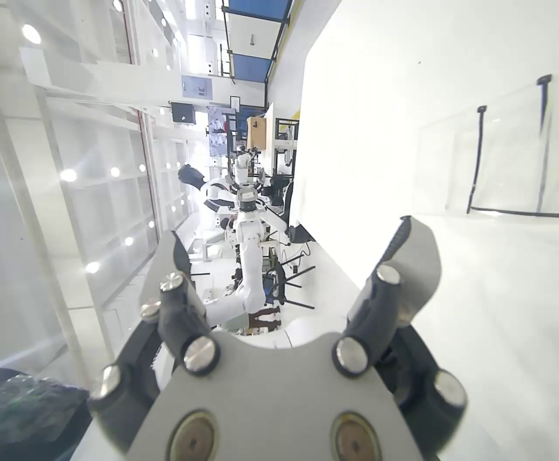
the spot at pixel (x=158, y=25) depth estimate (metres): 4.2
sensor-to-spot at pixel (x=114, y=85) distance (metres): 3.6
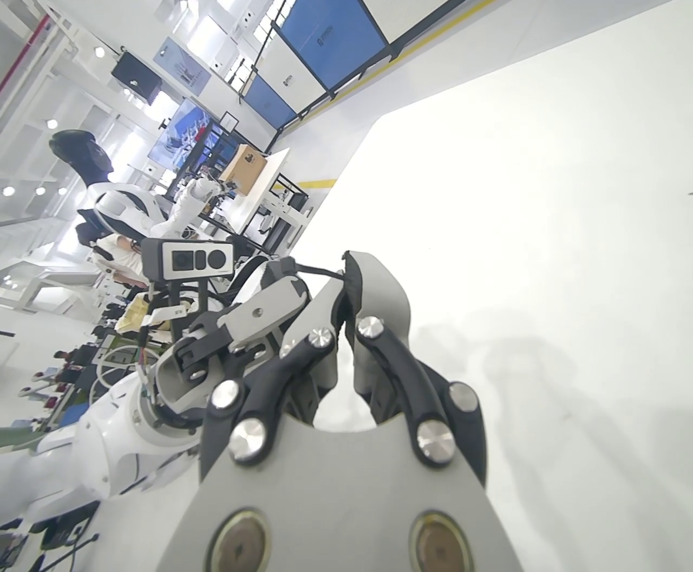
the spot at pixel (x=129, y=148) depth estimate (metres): 3.9
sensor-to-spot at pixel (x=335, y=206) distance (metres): 0.6
